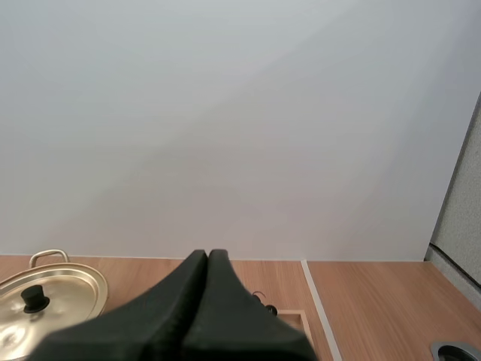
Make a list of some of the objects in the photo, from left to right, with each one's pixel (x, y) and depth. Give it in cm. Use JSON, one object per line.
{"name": "small black round object", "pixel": [34, 299], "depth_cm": 36.0}
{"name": "gold metal pot", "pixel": [36, 302], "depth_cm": 36.2}
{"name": "wooden tray", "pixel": [297, 319], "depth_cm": 44.4}

